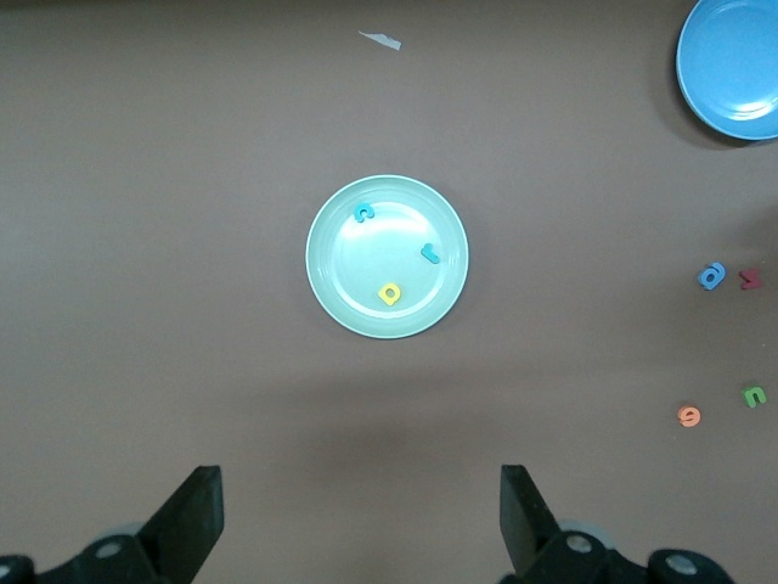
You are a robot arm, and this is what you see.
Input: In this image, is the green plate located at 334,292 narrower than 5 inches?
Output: no
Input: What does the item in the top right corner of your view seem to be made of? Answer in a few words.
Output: Shiny plastic, by the look of it
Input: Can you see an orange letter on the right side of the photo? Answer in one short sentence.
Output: Yes, there is an orange letter on the right side.
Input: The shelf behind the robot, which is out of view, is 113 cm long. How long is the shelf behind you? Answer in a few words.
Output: 113 cm long
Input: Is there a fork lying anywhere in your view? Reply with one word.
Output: No
